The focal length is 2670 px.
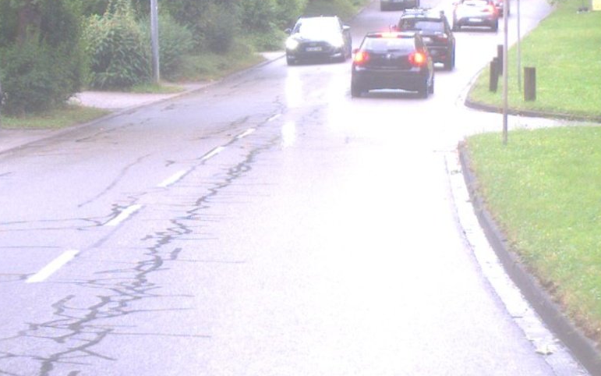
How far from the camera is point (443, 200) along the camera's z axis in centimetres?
2953

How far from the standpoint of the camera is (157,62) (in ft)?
214

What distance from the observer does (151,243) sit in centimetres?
2313

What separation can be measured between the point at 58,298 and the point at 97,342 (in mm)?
2832

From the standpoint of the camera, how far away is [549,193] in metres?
28.2

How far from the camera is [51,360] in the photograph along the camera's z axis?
1448 cm

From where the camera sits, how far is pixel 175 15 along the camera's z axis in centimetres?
6548

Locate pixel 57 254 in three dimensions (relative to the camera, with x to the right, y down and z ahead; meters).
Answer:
(-2.03, 0.55, 22.25)

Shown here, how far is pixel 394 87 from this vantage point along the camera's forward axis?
2349 inches

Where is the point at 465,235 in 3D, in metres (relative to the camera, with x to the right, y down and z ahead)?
(1.53, 0.43, 24.86)

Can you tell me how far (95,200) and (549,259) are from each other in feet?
32.8

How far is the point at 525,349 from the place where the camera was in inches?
617

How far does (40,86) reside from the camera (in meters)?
50.7

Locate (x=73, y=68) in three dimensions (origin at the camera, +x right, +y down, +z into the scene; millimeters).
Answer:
(-4341, -2267, 50958)

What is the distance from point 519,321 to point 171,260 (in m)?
4.69
